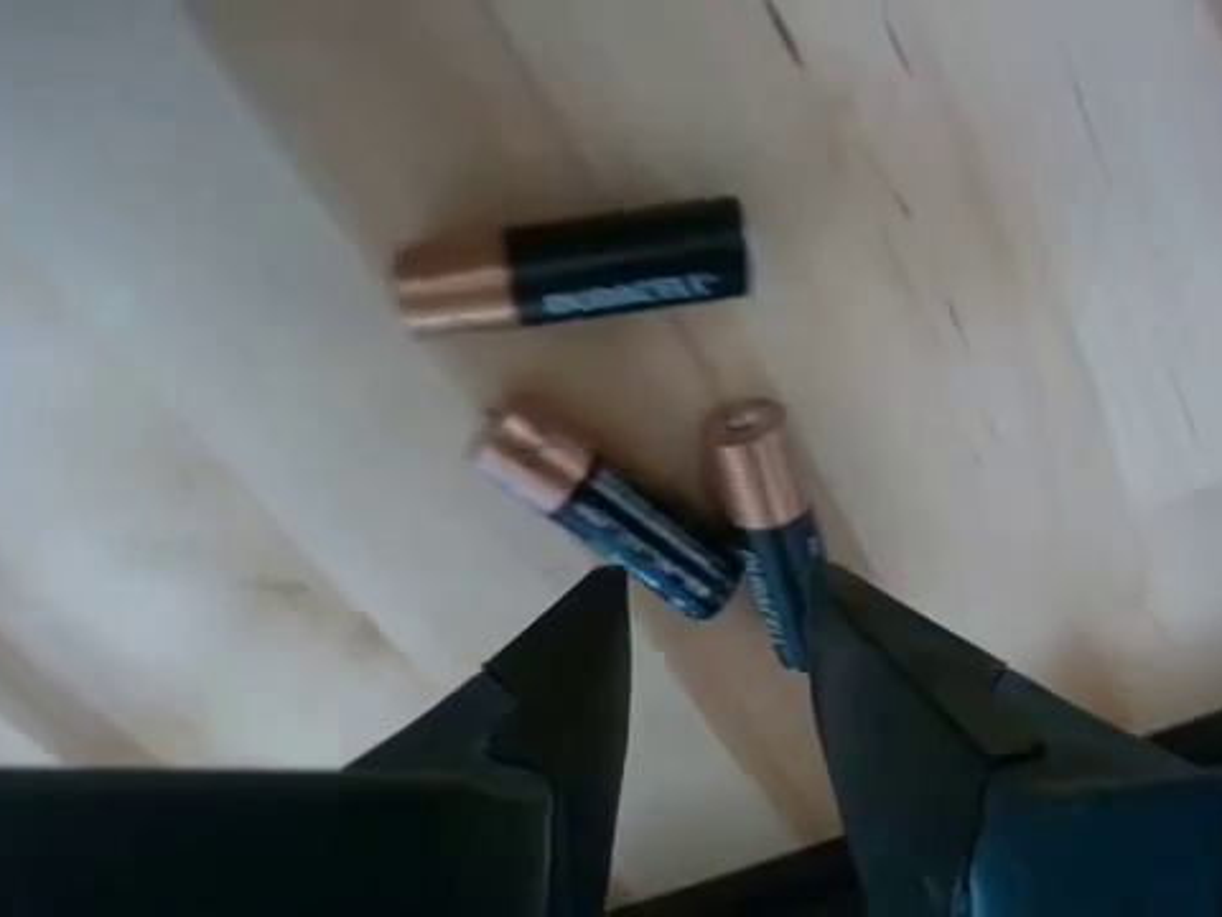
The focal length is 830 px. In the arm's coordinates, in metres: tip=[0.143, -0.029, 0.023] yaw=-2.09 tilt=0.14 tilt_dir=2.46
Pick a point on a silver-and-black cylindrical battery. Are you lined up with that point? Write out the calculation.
Silver-and-black cylindrical battery: at (535, 459)
Spot straight below the gripper: (700, 484)
Offset right in the image ≈ -0.026 m
Offset up in the image ≈ 0.008 m
Image right, in the arm's axes = (cos(yaw), sin(yaw)) = (cos(-2.09), sin(-2.09)) = (-0.496, -0.868)
Image up, in the arm's axes = (-sin(yaw), cos(yaw)) = (0.868, -0.496)
Move = offset right · image right + offset up · image up = -0.026 · (-0.496, -0.868) + 0.008 · (0.868, -0.496) = (0.020, 0.019) m
Target = tip + move = (0.143, -0.029) + (0.020, 0.019) = (0.163, -0.010) m
Length of the move = √(0.020² + 0.019²) = 0.028 m
Lined up (within 0.02 m)? 0.028 ≥ 0.02, so no
